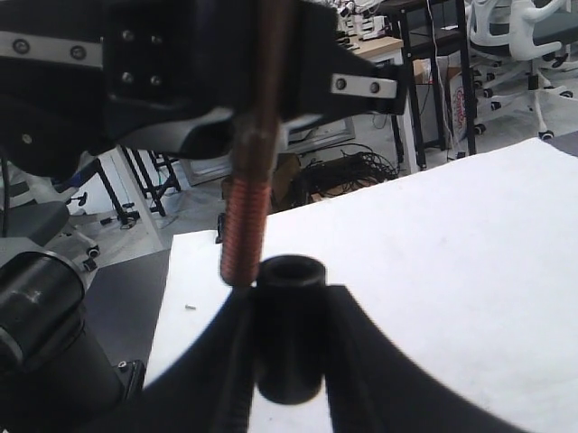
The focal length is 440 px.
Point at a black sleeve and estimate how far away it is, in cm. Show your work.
Location: (289, 334)
Opposite edges: (290, 254), (290, 404)
Apparent size = 404 − 254 = 150 px
Actual size ≈ 3.7 cm
Distance = focal length × actual size / apparent size = 440 × 3.7 / 150 = 10.9 cm
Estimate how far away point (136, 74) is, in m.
0.122
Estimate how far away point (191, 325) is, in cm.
51.3
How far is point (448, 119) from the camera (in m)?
2.203
